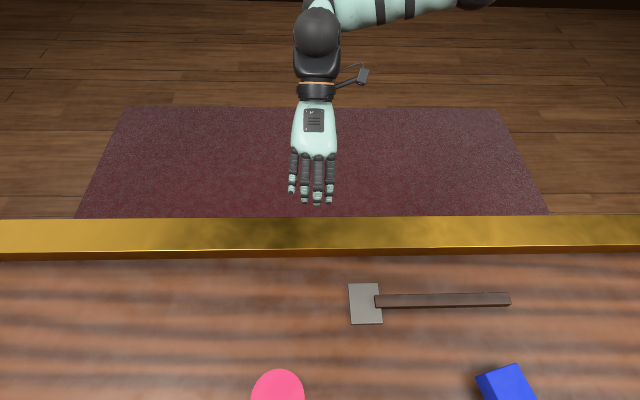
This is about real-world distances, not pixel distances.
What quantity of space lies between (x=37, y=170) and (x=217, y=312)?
6.621ft

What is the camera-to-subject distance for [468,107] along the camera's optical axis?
2377 millimetres

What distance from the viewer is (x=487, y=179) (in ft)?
6.508

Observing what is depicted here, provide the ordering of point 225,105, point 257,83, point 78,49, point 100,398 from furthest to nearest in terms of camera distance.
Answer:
point 78,49, point 257,83, point 225,105, point 100,398

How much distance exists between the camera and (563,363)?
53.6 centimetres

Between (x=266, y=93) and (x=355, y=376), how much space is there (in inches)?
86.05

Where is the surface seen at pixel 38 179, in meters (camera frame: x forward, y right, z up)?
(1.871, -1.598, 0.116)

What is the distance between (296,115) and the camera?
0.544 m

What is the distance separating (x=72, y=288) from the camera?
1.889ft

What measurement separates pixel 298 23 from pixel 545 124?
2429 mm

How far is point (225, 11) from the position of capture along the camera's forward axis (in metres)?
3.034

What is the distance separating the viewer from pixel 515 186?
77.19 inches

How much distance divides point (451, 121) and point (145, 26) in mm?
2649

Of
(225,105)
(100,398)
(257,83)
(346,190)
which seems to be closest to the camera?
(100,398)

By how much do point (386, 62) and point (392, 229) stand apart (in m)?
2.379

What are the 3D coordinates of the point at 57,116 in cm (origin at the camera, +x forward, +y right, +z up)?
(216.7, -172.6, 54.9)

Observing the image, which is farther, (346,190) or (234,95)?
(234,95)

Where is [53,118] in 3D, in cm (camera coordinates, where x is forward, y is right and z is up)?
(215.5, -174.2, 53.3)

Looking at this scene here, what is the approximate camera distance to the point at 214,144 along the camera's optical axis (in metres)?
2.064

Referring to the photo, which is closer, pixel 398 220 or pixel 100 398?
pixel 100 398

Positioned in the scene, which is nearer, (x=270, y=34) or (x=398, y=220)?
(x=398, y=220)

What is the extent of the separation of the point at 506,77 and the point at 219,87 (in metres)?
2.220

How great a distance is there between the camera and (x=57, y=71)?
2437 millimetres
